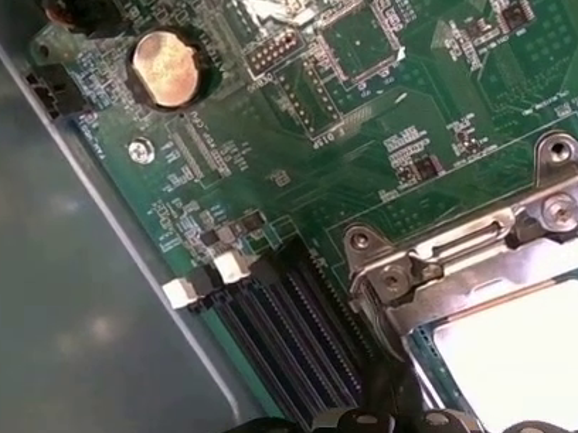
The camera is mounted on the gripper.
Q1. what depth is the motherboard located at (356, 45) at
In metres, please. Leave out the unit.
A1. 0.135

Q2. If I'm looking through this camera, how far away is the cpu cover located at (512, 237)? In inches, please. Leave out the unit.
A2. 5.3

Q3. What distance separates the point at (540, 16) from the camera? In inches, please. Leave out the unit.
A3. 4.6

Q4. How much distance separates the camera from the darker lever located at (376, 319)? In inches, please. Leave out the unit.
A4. 6.1

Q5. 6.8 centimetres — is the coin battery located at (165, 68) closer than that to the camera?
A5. No

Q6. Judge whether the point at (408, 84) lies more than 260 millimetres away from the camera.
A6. No

